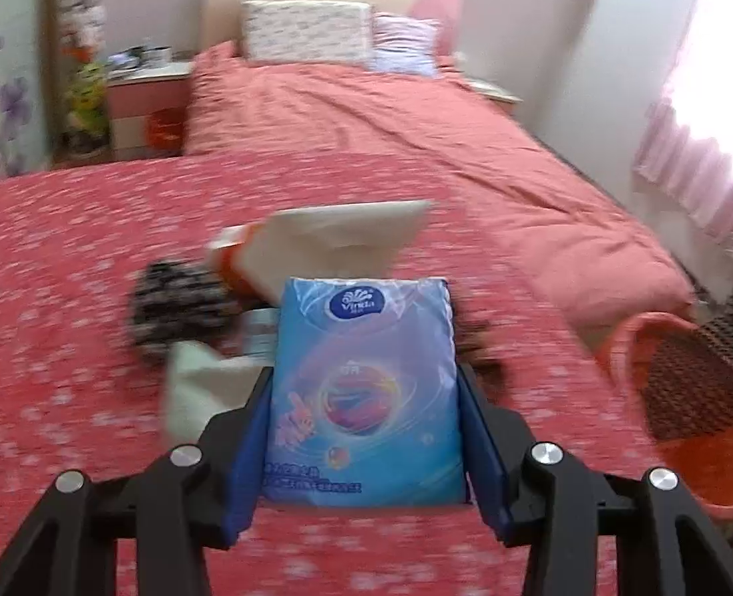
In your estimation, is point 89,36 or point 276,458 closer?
point 276,458

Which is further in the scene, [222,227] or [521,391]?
[222,227]

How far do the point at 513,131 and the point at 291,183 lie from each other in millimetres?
1541

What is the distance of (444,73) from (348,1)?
0.699 metres

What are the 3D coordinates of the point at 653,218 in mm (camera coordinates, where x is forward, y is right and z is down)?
(2215, 1913, -506)

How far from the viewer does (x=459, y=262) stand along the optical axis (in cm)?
40.7

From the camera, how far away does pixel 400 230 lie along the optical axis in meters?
0.263

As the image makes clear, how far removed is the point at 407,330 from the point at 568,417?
0.814 ft

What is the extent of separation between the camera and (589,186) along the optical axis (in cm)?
141.3

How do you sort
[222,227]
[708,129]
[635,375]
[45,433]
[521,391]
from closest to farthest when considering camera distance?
[45,433] → [521,391] → [222,227] → [635,375] → [708,129]

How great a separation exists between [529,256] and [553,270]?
0.068m

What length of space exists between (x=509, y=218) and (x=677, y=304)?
660mm

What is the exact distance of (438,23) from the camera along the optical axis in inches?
80.93

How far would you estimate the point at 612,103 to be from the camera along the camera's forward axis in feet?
7.580

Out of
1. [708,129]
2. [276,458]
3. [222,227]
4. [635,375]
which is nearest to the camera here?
[276,458]

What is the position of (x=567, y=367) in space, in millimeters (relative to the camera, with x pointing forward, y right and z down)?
(327, 175, 62)

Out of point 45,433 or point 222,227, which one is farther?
point 222,227

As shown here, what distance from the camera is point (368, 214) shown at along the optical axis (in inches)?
10.22

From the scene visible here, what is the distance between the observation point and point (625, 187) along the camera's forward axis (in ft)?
7.817

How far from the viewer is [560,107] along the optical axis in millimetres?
2747

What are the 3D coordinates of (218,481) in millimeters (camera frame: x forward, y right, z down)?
(70, -28, 36)

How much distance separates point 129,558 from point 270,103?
1446 mm

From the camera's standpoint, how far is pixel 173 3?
155.5 centimetres
